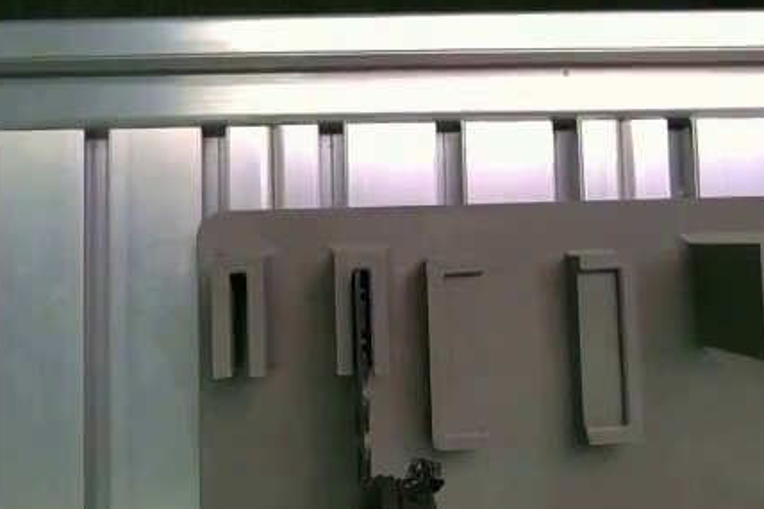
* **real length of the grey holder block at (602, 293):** 0.058 m
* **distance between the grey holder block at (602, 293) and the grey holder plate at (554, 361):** 0.027 m
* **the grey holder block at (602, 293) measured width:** 0.020 m
